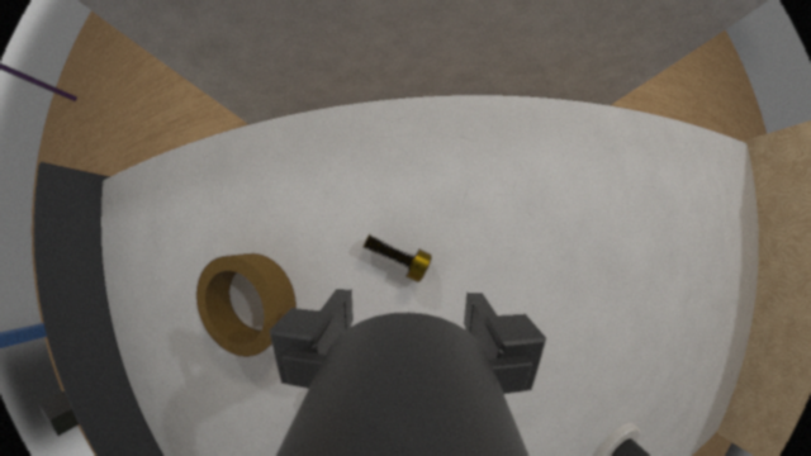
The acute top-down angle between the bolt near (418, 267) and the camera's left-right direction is 25 deg.
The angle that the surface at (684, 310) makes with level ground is 0 deg.
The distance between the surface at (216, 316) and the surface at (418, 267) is 8.8 inches.
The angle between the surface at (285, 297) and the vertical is 0 deg.
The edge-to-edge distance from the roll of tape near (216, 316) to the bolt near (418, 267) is 3.6 inches.
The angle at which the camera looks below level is 88 deg.
